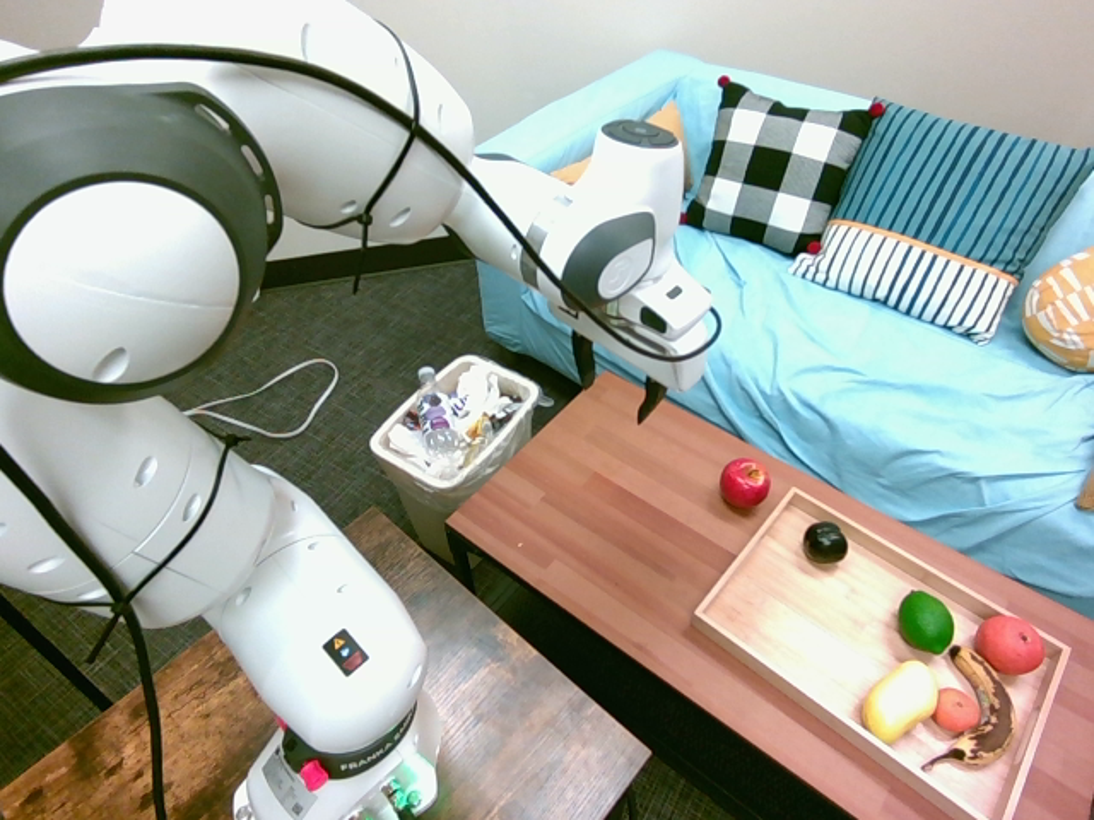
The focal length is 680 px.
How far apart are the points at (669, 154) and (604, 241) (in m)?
0.105
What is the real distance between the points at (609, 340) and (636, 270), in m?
0.170
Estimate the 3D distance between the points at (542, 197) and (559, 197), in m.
0.015
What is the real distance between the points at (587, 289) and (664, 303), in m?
0.121
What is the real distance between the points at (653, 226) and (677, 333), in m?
0.128
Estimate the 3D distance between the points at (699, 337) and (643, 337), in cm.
6.1
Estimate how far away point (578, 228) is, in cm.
55.4
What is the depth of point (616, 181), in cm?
56.8
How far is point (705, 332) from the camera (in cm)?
69.6
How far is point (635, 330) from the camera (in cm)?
72.6
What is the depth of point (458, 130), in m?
0.365
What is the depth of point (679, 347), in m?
0.678
